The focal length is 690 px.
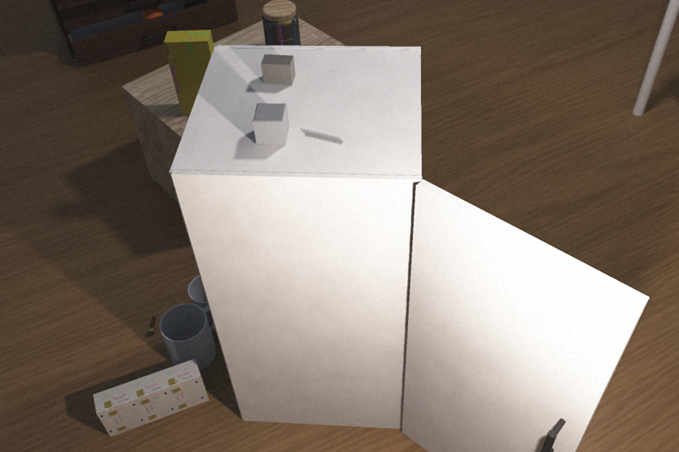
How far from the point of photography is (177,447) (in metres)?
1.269

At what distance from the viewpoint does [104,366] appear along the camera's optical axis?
1.395 metres

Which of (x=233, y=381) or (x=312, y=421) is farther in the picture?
(x=312, y=421)

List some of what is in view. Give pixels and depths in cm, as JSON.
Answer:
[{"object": "box", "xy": [151, 397], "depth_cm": 125.4}]

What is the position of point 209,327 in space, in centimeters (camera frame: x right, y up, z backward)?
(-25.5, -19.8, -134.9)

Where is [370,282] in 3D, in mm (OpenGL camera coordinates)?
(44, -79, -968)

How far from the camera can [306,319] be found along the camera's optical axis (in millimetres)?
1046

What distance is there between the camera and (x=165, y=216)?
5.518ft

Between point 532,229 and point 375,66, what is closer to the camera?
point 375,66

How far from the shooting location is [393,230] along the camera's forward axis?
0.888m

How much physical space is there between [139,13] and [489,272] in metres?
1.879

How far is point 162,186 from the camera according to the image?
1.742 m

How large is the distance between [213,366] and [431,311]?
59.6cm

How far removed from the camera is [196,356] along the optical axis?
52.90 inches

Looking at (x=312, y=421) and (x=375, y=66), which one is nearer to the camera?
(x=375, y=66)

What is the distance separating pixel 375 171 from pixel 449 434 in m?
0.533

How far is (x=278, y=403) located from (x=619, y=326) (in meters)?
0.692

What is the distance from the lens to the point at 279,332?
3.537ft
